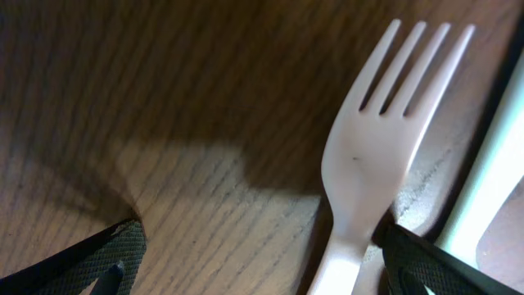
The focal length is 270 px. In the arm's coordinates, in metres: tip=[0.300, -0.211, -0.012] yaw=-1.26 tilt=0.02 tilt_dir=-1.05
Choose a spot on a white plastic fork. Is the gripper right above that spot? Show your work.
White plastic fork: at (373, 139)
Spot straight below the gripper: (259, 238)
Error right in the image ≈ 0.034 m
Error up in the image ≈ 0.041 m
Image right, in the arm's axes = (cos(yaw), sin(yaw)) = (cos(-1.26), sin(-1.26)) = (0.306, -0.952)
Image up, in the arm's axes = (-sin(yaw), cos(yaw)) = (0.952, 0.306)
Move = error right · image right + error up · image up = 0.034 · (0.306, -0.952) + 0.041 · (0.952, 0.306) = (0.049, -0.020) m
Goal = tip + move = (0.300, -0.211) + (0.049, -0.020) = (0.349, -0.231) m
Distance to move = √(0.049² + (-0.020)²) = 0.053 m
Lined up (within 0.02 m)? 0.053 ≥ 0.02, so no
